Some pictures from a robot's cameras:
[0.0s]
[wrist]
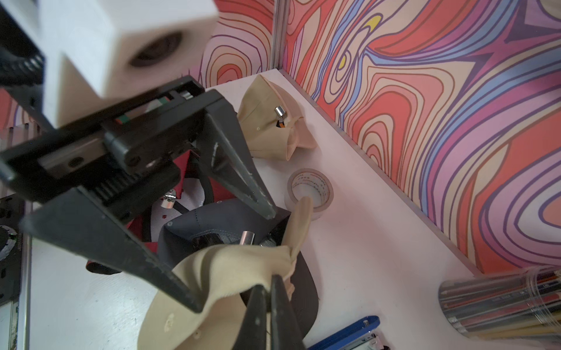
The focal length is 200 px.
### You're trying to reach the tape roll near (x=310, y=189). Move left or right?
right

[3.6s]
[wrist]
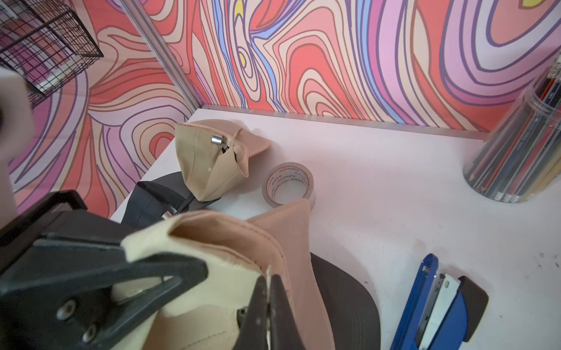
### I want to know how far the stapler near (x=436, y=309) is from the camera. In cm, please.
23.6

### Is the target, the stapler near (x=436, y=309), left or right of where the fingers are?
right

